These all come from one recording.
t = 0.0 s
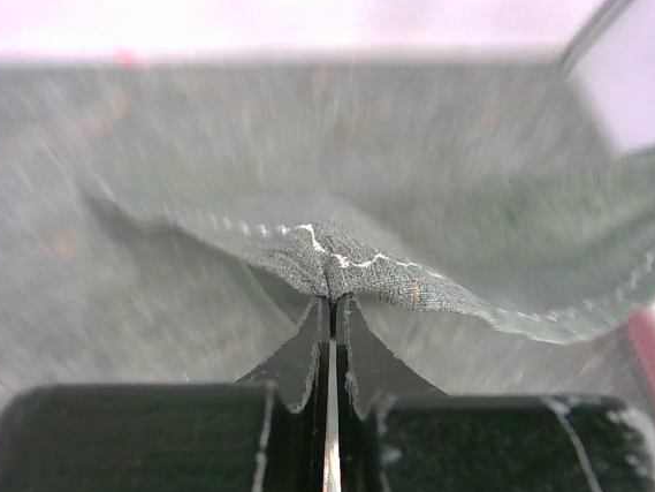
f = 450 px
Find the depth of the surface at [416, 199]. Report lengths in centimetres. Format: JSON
{"answer_cm": 61.9}
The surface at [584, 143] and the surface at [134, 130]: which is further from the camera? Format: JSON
{"answer": "surface at [584, 143]"}
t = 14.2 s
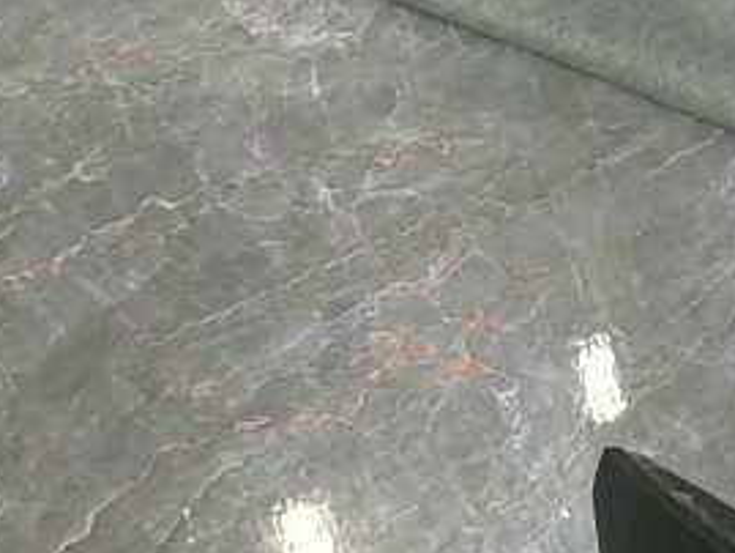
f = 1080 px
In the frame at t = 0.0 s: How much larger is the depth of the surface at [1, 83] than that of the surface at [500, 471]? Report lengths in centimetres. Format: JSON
{"answer_cm": 53.0}
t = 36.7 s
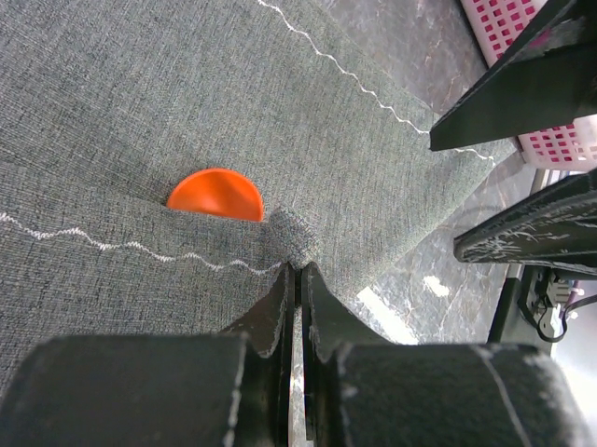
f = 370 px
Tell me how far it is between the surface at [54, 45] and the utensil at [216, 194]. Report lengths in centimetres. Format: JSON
{"answer_cm": 8.7}
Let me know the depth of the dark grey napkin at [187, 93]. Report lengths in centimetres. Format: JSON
{"answer_cm": 18.0}
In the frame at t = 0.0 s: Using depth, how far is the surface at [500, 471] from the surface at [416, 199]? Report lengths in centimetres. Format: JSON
{"answer_cm": 60.4}
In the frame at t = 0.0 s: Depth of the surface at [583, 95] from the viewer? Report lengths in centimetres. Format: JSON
{"answer_cm": 83.3}
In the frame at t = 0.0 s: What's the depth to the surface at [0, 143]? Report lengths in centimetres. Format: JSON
{"answer_cm": 52.6}
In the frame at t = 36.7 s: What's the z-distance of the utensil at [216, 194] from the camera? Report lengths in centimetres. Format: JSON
{"answer_cm": 17.2}
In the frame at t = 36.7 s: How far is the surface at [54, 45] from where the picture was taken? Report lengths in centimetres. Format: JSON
{"answer_cm": 14.5}
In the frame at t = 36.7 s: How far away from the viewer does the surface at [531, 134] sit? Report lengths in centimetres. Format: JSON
{"answer_cm": 41.7}
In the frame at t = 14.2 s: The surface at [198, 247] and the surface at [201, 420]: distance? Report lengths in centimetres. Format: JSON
{"answer_cm": 6.0}
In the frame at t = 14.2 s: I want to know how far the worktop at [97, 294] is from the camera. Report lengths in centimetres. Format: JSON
{"answer_cm": 35.6}
